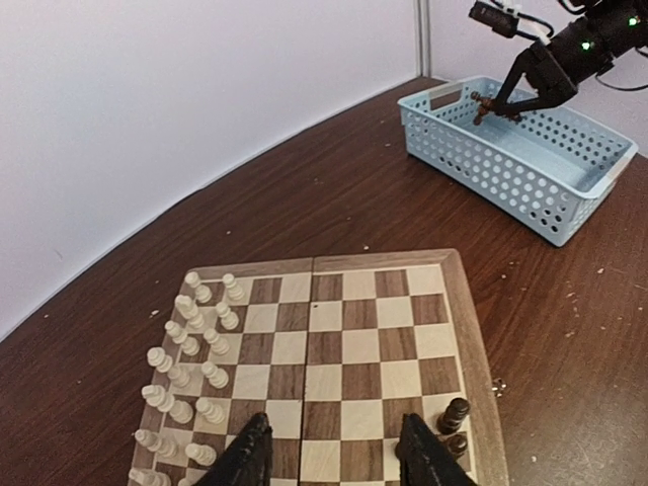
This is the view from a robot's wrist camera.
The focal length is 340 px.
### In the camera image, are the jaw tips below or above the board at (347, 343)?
below

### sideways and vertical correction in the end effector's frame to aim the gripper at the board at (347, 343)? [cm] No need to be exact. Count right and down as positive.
1, 9

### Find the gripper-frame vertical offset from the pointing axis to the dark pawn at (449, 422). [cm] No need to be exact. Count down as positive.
9

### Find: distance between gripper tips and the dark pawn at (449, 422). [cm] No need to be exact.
14

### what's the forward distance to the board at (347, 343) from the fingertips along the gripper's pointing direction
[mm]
152

